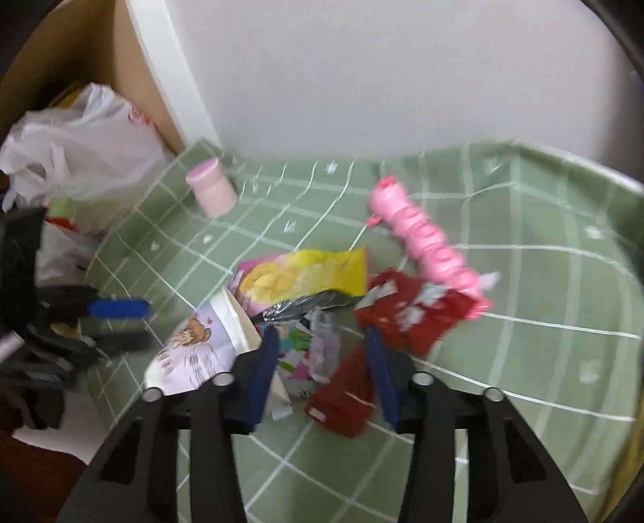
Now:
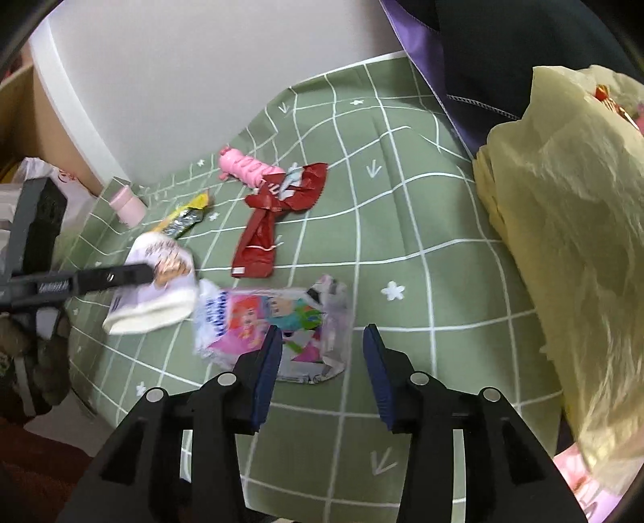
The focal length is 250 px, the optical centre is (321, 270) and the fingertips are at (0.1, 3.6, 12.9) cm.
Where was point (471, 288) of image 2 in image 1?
out of view
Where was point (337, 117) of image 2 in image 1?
[576, 252]
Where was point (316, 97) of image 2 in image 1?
[542, 181]
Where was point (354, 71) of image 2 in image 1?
[600, 180]
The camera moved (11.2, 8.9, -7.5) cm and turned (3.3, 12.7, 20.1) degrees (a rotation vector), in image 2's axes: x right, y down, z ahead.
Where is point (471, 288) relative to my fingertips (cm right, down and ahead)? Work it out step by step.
In image 1: out of view, so can't triangulate
Depth by eye ≈ 12.4 cm
Right of the camera ≈ 8.6 cm
Down from the camera ≈ 1.0 cm
Offset = (right, down, depth) - fingertips = (8.6, 1.0, 12.4) - (0.1, 3.6, 12.9) = (8.5, -2.6, -0.5) cm
Would the fingertips close on that exact spot? no
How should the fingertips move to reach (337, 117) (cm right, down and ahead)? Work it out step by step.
In image 1: (576, 252)
Lens distortion: too large to triangulate
Depth by eye ≈ 20.5 cm
Right of the camera ≈ 1.5 cm
Down from the camera ≈ -14.6 cm
Offset = (right, down, depth) - fingertips = (1.5, -14.6, 20.5) - (0.1, 3.6, 12.9) = (1.4, -18.2, 7.6) cm
Would the fingertips close on that exact spot? no
